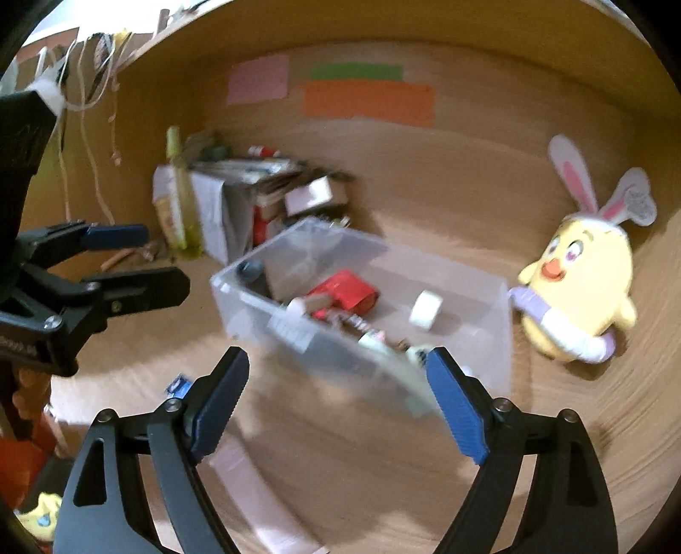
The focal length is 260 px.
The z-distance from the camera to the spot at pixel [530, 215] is 29.2cm.
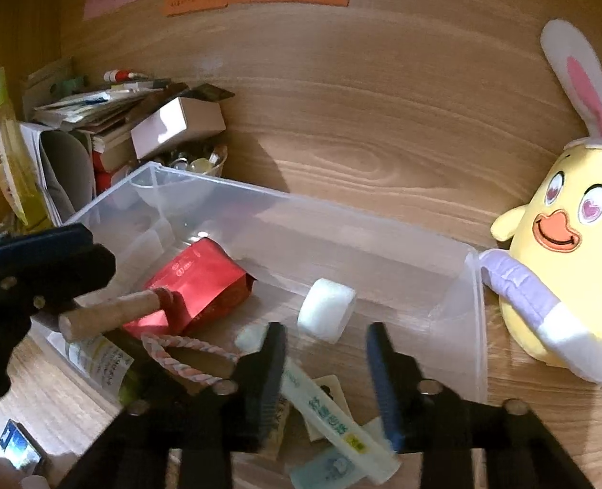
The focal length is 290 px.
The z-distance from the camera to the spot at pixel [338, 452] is 12.0cm.
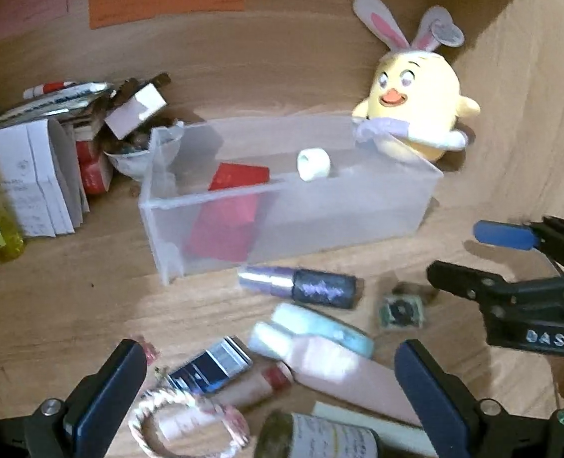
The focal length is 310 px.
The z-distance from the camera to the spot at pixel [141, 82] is 36.0cm.
